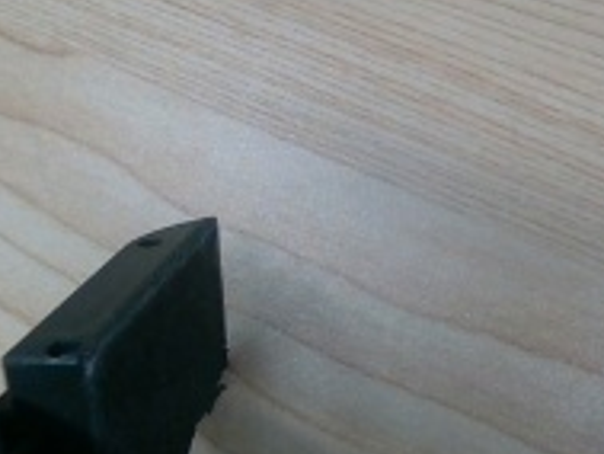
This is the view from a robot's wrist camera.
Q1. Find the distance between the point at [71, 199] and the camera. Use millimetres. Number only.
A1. 126

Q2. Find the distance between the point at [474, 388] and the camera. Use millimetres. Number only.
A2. 100

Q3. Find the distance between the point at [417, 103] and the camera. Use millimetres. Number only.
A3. 125

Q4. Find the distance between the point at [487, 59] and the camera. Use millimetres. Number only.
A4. 128

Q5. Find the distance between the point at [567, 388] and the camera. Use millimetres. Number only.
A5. 98

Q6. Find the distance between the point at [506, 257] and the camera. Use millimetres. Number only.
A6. 109

